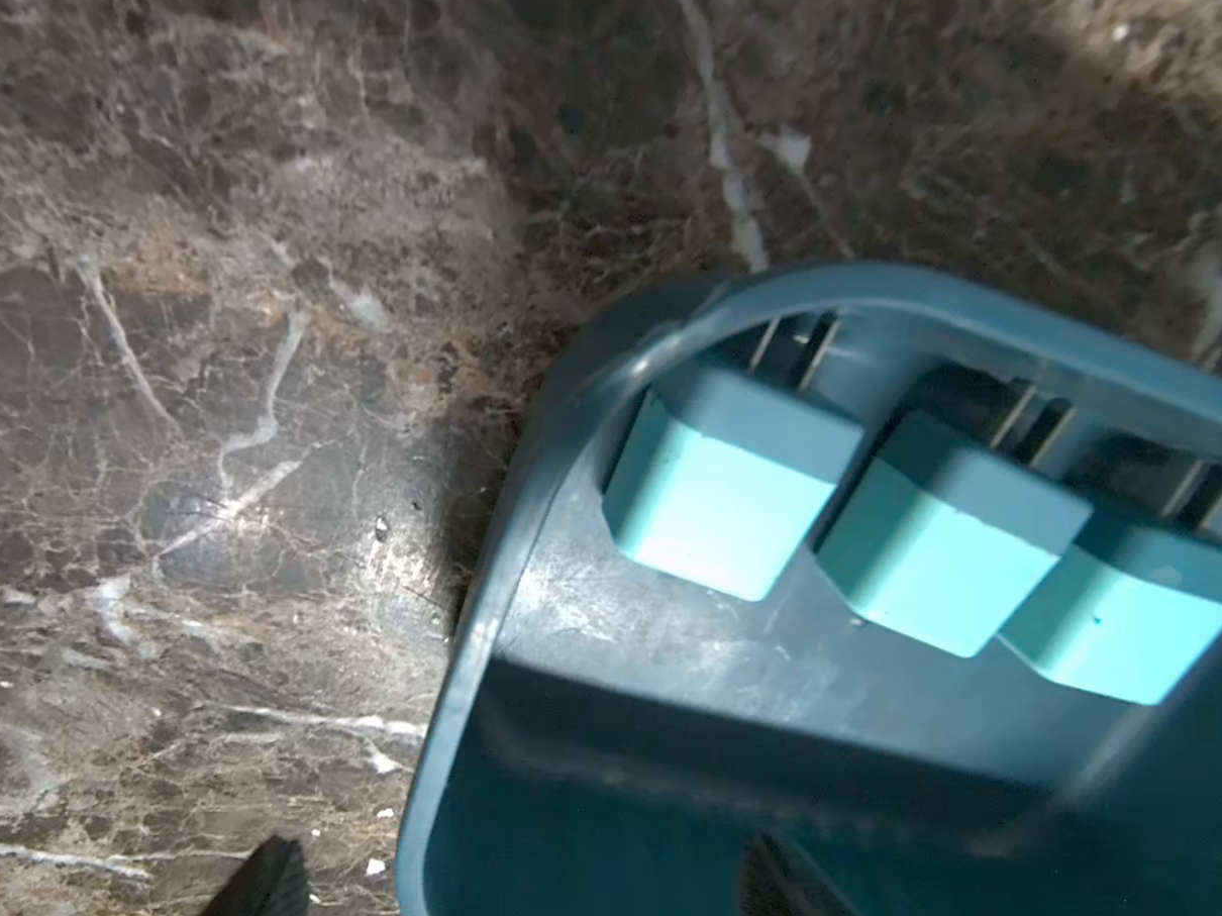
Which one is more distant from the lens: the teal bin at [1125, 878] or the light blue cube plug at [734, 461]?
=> teal bin
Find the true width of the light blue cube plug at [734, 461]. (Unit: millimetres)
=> 44
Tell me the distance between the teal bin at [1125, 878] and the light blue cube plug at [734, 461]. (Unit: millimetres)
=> 194
